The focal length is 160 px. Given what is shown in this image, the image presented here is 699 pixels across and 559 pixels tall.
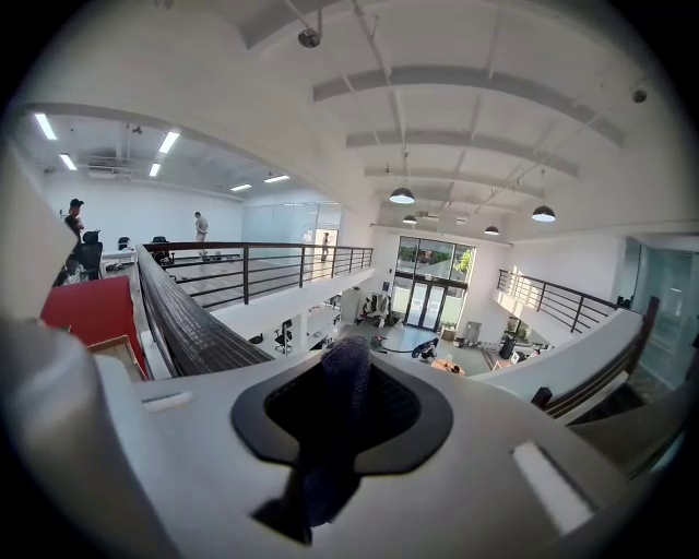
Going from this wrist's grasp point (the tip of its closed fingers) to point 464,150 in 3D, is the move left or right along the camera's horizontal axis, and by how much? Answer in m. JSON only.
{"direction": "right", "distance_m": 2.432}

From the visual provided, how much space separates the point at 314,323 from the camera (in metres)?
4.309

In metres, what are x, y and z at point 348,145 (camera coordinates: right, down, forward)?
(-0.004, -2.977, 3.242)

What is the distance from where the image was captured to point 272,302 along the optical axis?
239.5 centimetres

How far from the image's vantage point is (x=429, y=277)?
6755mm

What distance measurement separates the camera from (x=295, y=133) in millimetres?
2032

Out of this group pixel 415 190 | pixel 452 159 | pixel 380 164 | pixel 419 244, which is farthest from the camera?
pixel 419 244

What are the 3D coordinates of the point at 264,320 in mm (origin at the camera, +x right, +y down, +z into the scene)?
(-1207, 654, 2176)

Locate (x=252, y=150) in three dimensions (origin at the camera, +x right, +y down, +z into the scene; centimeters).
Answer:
(-116.8, -151.6, 155.4)

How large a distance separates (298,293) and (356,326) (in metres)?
4.636

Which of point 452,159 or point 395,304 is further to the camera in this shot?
point 395,304

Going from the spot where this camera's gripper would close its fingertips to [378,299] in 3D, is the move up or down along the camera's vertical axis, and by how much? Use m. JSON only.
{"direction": "down", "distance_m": 1.065}

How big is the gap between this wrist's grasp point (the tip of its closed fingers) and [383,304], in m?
7.429

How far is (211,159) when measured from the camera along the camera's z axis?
365.3 centimetres

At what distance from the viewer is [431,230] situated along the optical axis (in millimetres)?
6005

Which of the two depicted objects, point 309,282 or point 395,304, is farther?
point 395,304

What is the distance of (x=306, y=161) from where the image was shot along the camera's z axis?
2.462 metres

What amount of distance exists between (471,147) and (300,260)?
4046 mm

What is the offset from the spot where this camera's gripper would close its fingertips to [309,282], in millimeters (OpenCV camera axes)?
(-860, 108, 3457)

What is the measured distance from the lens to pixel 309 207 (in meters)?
5.158

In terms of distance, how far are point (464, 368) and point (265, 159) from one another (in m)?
7.582

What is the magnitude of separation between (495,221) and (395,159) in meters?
4.437

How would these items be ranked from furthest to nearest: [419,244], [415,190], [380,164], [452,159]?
[419,244]
[415,190]
[380,164]
[452,159]

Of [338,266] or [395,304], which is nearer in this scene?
[338,266]

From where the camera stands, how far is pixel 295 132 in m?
2.025

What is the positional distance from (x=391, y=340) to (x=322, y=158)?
6.257 metres

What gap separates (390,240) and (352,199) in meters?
3.161
